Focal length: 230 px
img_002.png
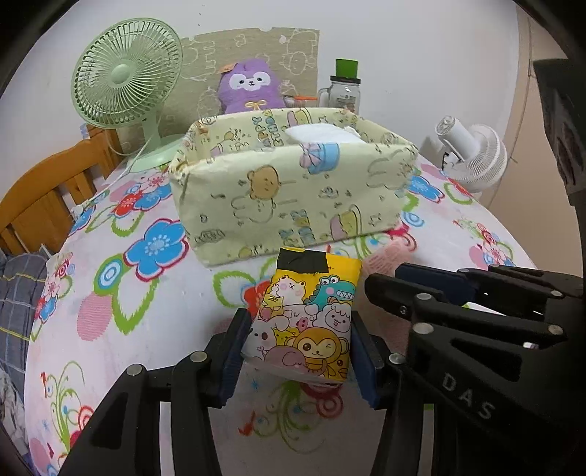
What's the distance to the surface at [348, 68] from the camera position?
36.2 cm or so.
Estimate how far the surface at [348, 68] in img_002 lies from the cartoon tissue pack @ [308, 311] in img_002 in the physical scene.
The distance is about 52.3 cm.
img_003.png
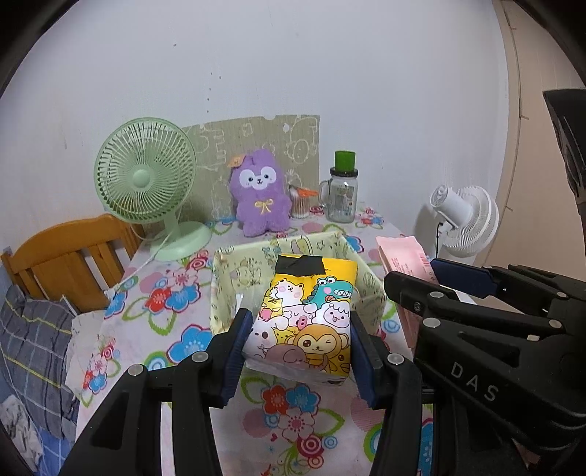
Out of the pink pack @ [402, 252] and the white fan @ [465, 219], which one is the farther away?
the white fan
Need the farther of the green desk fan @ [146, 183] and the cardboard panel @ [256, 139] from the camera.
The cardboard panel, I'd say.
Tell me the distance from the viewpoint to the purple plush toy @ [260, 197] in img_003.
The purple plush toy @ [260, 197] in img_003 sits about 51.5 cm away.
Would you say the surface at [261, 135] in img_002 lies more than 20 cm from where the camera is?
yes
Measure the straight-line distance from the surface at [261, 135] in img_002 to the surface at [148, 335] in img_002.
Approximately 24.8 cm.
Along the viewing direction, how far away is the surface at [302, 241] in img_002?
Around 19.4 cm.
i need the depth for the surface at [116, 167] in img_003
It's about 29.0 cm away.
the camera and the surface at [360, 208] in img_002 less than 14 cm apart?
no
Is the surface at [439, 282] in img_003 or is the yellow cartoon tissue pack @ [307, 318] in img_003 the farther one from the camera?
The surface at [439, 282] in img_003, it's more distant.
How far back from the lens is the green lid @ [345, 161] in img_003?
Its depth is about 50.7 cm.
